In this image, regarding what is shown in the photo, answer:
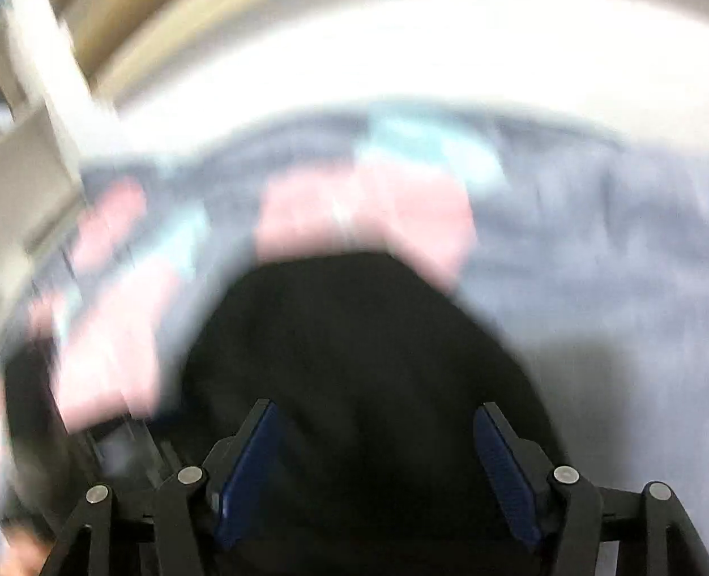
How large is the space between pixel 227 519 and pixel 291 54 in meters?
0.43

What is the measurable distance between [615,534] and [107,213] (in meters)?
0.71

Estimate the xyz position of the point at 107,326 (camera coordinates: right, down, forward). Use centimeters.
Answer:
(-22.4, 2.9, 25.7)

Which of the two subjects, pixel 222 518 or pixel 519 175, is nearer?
pixel 222 518

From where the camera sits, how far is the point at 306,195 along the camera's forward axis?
10.41 inches

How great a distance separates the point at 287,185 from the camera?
0.923ft

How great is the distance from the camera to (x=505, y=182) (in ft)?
0.67

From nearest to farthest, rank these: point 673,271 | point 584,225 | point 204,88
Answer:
point 673,271, point 584,225, point 204,88

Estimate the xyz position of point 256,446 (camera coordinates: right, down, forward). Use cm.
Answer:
(-2.9, 4.5, 9.1)

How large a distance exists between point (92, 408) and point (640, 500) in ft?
1.04

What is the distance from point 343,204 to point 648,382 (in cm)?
21.4

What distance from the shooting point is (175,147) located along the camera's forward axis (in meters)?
0.49

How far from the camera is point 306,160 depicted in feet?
0.96

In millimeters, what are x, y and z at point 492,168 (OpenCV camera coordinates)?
(92, -83, 216)

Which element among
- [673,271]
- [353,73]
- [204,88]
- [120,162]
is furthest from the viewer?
[120,162]

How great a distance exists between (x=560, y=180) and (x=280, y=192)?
211 millimetres

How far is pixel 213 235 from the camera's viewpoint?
0.28 meters

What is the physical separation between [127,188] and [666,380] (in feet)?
2.40

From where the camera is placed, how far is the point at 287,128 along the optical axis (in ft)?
1.11

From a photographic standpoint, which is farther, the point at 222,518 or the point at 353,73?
the point at 353,73

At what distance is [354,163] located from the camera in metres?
0.27

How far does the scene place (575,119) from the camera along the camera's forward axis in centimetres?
21.2
